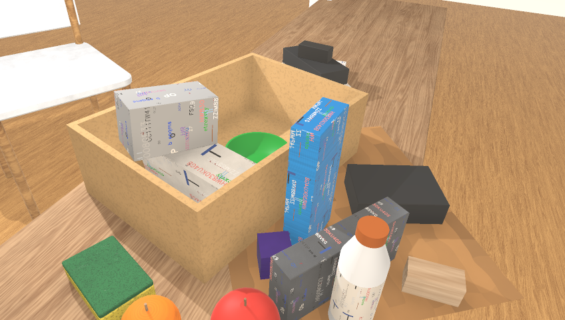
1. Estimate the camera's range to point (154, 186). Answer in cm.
44.6 centimeters
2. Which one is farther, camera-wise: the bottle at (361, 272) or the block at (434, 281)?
the block
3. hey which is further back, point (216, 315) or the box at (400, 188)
the box at (400, 188)
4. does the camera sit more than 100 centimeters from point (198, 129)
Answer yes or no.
no
